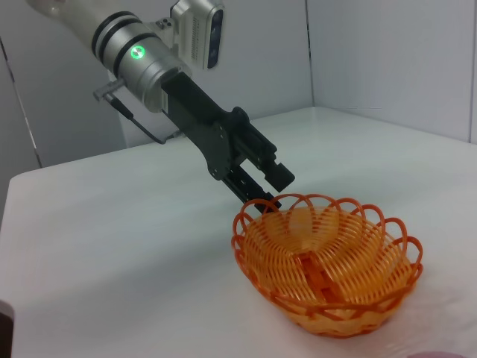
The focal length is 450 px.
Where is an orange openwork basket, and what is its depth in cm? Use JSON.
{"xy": [330, 266], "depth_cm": 36.0}
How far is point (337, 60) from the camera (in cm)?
83.8
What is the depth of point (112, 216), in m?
0.544
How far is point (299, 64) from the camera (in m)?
0.919
